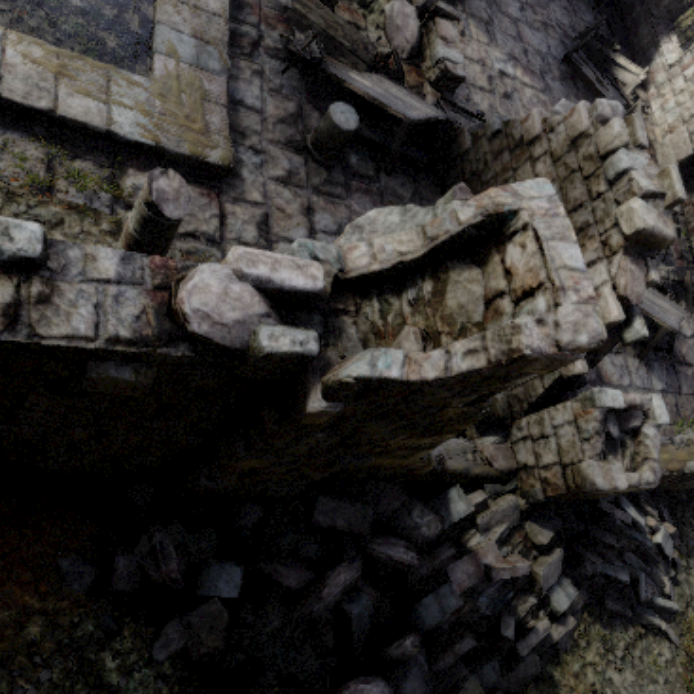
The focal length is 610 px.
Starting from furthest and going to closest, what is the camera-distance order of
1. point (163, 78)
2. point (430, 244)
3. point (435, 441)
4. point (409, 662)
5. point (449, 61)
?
point (449, 61) → point (163, 78) → point (409, 662) → point (435, 441) → point (430, 244)

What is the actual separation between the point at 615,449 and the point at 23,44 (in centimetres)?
1047

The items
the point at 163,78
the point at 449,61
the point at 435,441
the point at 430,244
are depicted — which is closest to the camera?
the point at 430,244

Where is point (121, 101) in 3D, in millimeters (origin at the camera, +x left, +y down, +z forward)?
(3393, -3647, 9606)

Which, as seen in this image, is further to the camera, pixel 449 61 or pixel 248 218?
pixel 449 61

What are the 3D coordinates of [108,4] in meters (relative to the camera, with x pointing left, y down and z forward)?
(4.06, -5.75, 11.02)

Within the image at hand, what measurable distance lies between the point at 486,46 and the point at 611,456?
1192 cm

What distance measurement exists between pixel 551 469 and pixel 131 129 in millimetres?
8193

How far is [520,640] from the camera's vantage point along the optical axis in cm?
867

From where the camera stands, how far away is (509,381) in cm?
415

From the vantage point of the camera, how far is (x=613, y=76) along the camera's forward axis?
1903 centimetres

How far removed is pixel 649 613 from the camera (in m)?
11.0

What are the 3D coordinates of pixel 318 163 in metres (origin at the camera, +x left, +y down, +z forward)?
(0.52, -3.35, 11.71)

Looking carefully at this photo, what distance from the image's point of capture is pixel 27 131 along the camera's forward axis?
8.97m

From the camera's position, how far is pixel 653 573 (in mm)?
11046

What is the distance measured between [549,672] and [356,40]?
1221cm

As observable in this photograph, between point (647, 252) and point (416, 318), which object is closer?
point (416, 318)

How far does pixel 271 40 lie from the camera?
12.3m

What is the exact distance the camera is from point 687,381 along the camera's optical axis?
50.4 ft

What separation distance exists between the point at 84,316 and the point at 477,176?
9.87 metres

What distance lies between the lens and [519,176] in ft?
36.4

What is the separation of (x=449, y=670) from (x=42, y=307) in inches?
295

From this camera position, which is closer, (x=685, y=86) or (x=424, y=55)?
(x=424, y=55)
